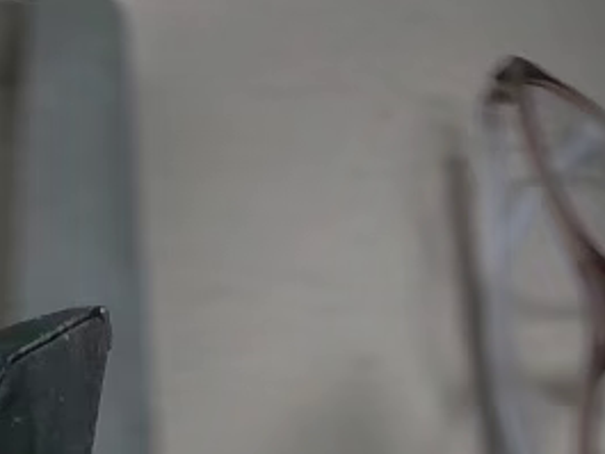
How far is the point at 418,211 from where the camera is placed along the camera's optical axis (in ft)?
0.652

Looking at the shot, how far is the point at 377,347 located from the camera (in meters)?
0.180

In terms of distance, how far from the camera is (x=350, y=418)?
0.561 ft

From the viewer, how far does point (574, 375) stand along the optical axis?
178mm

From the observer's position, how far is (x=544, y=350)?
0.181 m

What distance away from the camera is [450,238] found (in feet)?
0.639

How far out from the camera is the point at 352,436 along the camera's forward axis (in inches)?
6.65

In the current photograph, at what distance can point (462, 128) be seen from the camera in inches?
8.37

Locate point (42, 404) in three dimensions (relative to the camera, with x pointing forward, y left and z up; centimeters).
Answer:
(8.2, 2.4, -1.6)

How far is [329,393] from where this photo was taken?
174mm
